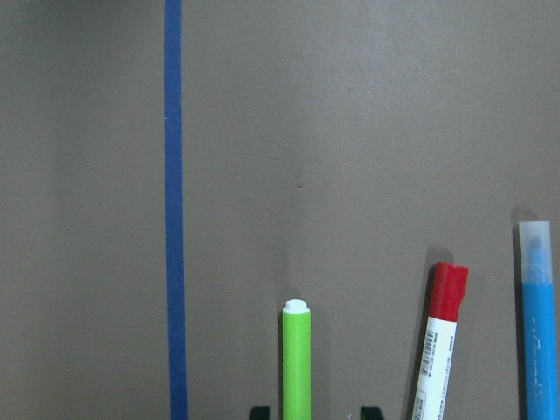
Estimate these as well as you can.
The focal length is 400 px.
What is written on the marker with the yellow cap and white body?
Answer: Its cap is red, not yellow, and the writing is too small to read.
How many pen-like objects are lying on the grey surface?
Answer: There are three pen-like objects on the surface.
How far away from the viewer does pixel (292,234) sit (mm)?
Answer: 236 millimeters.
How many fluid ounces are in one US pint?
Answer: There are 16 US fluid ounces in one US pint.
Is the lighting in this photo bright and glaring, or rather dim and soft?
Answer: The lighting is rather dim and soft, with only faint shadows.
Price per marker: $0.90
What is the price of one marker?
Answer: $0.90
